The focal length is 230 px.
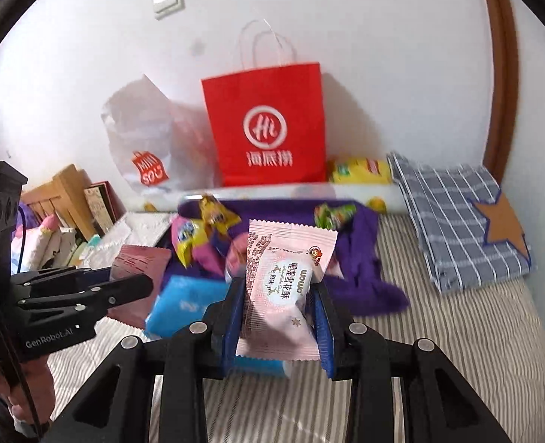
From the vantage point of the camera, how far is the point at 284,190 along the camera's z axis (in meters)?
0.43

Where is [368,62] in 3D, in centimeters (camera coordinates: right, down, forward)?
(19.6, -33.2, 36.6)

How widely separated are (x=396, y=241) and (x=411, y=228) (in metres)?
0.05

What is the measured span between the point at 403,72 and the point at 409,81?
0.083 feet

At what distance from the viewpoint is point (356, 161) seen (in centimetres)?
48.1

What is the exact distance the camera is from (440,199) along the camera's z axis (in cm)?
34.4

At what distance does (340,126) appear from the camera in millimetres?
475

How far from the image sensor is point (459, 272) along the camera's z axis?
9.13 inches

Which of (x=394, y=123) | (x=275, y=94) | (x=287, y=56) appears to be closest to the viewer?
(x=275, y=94)

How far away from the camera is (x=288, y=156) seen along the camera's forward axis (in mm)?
432

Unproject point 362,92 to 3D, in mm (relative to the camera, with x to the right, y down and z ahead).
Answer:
(192, -279, 414)

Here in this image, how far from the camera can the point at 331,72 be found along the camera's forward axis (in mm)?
402

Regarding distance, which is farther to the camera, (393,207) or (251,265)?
(393,207)

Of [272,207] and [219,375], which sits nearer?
[219,375]

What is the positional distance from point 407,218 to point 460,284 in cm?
18.3

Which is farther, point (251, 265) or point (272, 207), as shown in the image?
point (272, 207)

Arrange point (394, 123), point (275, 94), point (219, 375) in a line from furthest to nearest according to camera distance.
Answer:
point (394, 123) > point (275, 94) > point (219, 375)

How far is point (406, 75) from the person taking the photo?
0.36m

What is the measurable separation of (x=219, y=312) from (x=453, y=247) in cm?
33.7

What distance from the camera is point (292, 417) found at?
0.16 meters

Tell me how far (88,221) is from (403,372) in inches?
43.22

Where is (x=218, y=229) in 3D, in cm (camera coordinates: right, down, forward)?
(-8.1, 1.1, 34.0)

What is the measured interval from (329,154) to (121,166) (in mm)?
526
